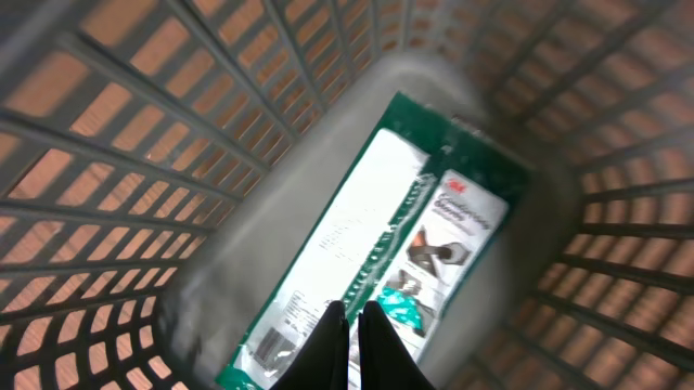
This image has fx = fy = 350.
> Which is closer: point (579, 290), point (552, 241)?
Point (579, 290) is closer.
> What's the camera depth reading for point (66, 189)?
Approximately 15.7cm.
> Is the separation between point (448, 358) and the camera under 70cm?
yes
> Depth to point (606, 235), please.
25.6cm.
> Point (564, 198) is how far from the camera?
30.0cm from the camera.
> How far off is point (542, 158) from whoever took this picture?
It's about 30.7cm away.
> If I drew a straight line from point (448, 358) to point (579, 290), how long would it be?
Roughly 11.6cm.
